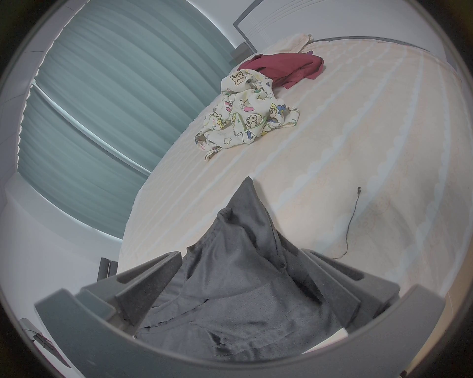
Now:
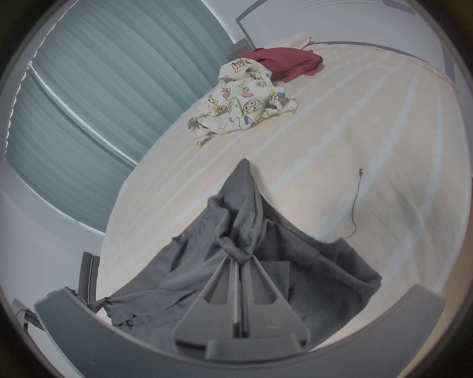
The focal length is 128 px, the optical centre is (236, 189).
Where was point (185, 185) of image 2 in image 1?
[196, 199]
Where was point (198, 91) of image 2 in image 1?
[204, 98]
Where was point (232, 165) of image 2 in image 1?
[237, 181]
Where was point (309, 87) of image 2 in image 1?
[310, 94]
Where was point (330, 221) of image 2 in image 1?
[326, 240]
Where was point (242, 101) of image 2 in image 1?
[244, 116]
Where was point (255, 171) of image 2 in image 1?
[259, 188]
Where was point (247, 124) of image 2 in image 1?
[250, 139]
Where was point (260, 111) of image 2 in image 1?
[262, 125]
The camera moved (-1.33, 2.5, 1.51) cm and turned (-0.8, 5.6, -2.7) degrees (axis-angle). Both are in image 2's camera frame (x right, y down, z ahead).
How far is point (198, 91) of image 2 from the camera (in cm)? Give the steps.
Match in image 1: (204, 98)
Lens distortion: too large to triangulate
Depth ≈ 116.0 cm
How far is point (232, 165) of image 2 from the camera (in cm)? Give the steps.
Match in image 1: (237, 181)
Lens distortion: small
Without the rotation = (237, 181) rotated by (0.8, -5.6, 2.7) degrees = (225, 179)
Parallax in y = 179 - 165 = 14 px
Pixels from centre = 179 - 189 = -10 px
Depth = (focal length * move down - pixels from centre * move ahead) / parallax = (128 * 2.5 - (-10) * 1.51) / 14 = (320 - (-15.1)) / 14 = 335.1 / 14 = 23.9 cm
